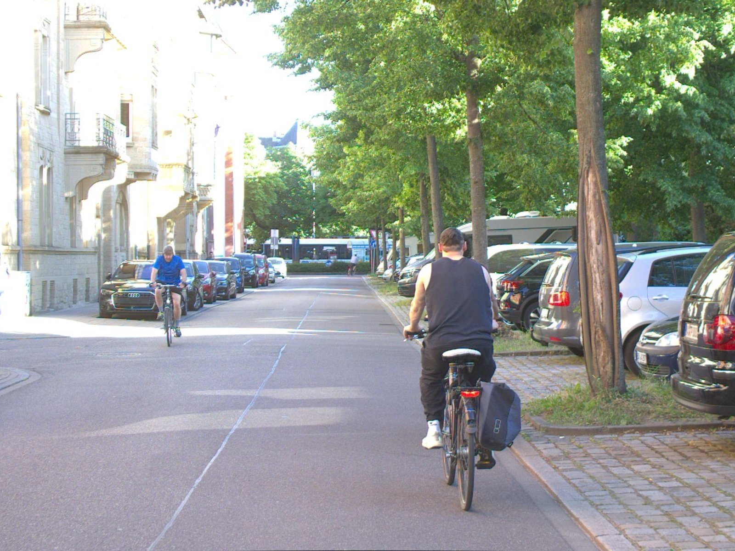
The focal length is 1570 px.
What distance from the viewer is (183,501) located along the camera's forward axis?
9.80 m

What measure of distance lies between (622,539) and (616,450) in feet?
12.6

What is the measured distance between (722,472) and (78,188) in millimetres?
34677

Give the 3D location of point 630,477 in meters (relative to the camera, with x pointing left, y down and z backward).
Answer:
(-1.85, 1.41, -11.08)

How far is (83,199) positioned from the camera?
44.9 meters

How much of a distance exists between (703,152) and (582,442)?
2325 cm

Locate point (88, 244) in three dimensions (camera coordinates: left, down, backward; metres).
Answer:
(8.08, -0.89, -45.55)

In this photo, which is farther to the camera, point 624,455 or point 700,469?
point 624,455

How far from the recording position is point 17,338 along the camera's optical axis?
99.7 ft

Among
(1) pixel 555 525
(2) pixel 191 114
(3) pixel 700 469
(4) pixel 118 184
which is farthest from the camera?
(2) pixel 191 114

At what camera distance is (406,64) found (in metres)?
30.1

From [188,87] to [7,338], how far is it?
119 feet

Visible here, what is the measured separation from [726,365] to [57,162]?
3137 centimetres

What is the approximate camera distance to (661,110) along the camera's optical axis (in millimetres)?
32568

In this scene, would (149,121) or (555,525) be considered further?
(149,121)

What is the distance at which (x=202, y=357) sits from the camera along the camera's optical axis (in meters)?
23.5

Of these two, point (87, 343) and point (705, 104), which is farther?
point (705, 104)

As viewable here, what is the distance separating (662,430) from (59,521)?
237 inches

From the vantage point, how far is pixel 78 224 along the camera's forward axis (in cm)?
4397

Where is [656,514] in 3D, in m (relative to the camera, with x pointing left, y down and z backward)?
(-1.73, 1.42, -9.44)

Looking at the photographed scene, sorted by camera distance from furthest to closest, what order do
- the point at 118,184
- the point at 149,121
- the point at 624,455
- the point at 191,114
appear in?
the point at 191,114 → the point at 149,121 → the point at 118,184 → the point at 624,455

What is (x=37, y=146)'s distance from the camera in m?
39.3

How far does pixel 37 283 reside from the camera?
124 feet
